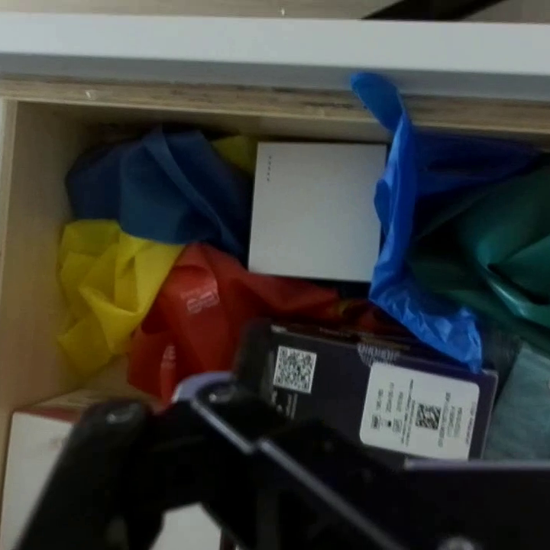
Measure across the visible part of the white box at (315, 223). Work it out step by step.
Physical size ≈ 7.4 cm
Opposite edges: (311, 279), (322, 142)
Size in the image = √((322 − 311)² + (279 − 142)²) = 137 px
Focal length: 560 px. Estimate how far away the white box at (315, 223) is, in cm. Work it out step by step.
Distance = focal length × physical size ÷ size in the image = 560 × 7.4 ÷ 137 = 30.2 cm
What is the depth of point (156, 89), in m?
0.277
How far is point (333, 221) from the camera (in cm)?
30.1
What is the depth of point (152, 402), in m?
0.348
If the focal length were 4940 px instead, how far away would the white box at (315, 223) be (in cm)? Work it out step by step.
Distance = focal length × physical size ÷ size in the image = 4940 × 7.4 ÷ 137 = 266.8 cm
